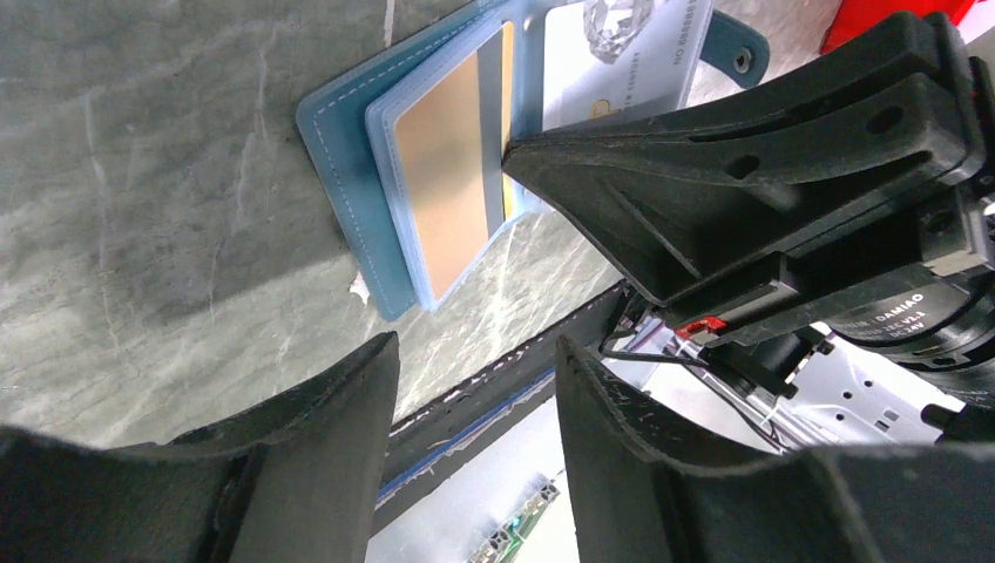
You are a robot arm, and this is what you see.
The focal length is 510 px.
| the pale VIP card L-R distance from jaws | Right 1.9 inches |
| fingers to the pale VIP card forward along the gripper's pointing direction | 3.4 inches |
